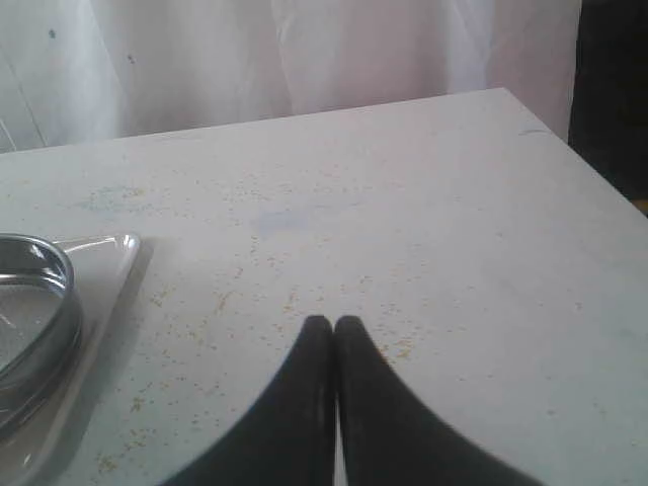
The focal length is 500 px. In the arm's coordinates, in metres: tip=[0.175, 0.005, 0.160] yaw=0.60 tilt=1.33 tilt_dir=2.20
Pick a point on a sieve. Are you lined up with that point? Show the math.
Sieve: pixel (35, 303)
Going straight down, the gripper lands: below the picture
Offset right in the picture: about -0.245 m
Offset up in the picture: about 0.218 m
Picture right, in the arm's axes = (cos(yaw), sin(yaw)) = (cos(0.60), sin(0.60)) = (0.825, 0.565)
Picture up, in the arm's axes = (-sin(yaw), cos(yaw)) = (-0.565, 0.825)
Move = offset right * picture right + offset up * picture up = -0.245 * (0.825, 0.565) + 0.218 * (-0.565, 0.825) = (-0.325, 0.041) m
New position = tip + move = (0.175, 0.005) + (-0.325, 0.041) = (-0.150, 0.046) m
Distance to move = sqrt((-0.325)^2 + 0.041^2) = 0.328 m
Lined up (within 0.02 m)? 0.328 >= 0.02, so no
